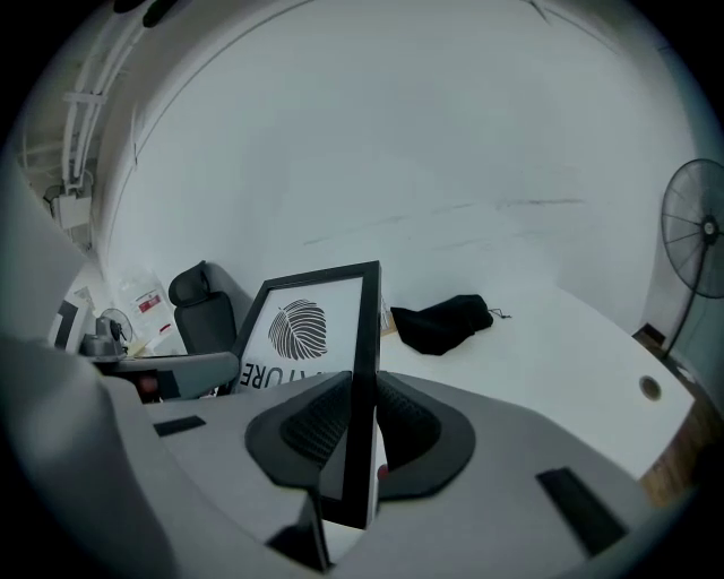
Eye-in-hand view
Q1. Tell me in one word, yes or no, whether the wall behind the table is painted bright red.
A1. No

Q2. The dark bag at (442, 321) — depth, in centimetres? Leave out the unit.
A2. 41.7

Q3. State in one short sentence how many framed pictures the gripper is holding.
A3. The gripper is holding one framed picture.

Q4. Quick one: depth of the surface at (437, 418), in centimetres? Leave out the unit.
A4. 5.6

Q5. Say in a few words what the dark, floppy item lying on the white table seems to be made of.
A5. Soft black fabric

